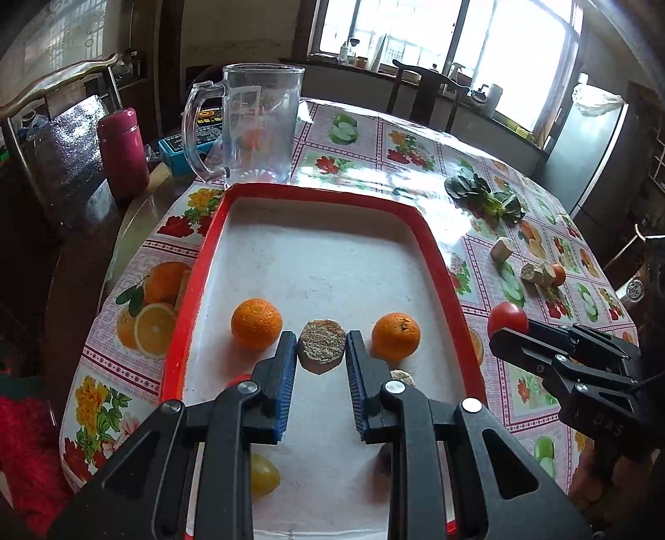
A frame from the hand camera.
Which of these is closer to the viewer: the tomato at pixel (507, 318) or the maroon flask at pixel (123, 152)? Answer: The tomato is nearer the lens.
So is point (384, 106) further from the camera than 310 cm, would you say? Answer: No.
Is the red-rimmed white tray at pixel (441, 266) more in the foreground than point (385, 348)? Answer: No.
